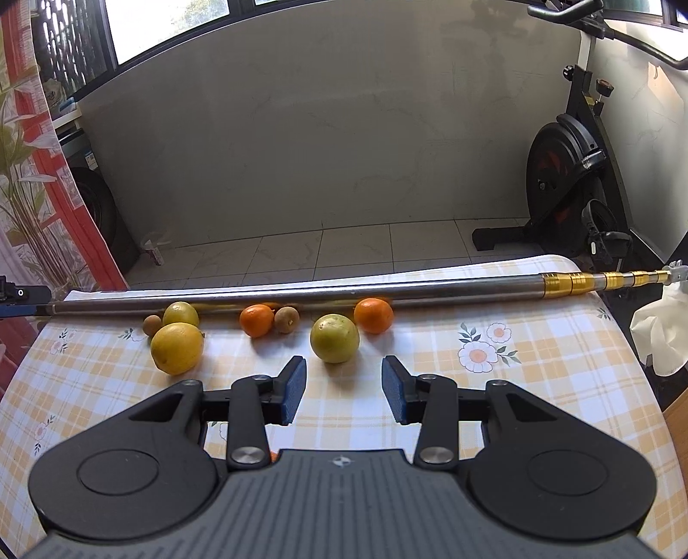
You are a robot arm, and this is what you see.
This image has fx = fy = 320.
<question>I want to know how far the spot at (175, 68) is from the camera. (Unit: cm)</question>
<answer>97.5 cm</answer>
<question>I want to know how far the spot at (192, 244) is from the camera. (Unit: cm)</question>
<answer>156.3 cm</answer>
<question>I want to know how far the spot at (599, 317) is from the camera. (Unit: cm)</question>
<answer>28.5 cm</answer>
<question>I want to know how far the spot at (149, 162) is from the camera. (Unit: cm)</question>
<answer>125.9 cm</answer>
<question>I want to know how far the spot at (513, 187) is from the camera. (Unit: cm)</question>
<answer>121.6 cm</answer>
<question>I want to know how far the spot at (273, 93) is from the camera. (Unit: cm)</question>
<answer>106.4 cm</answer>
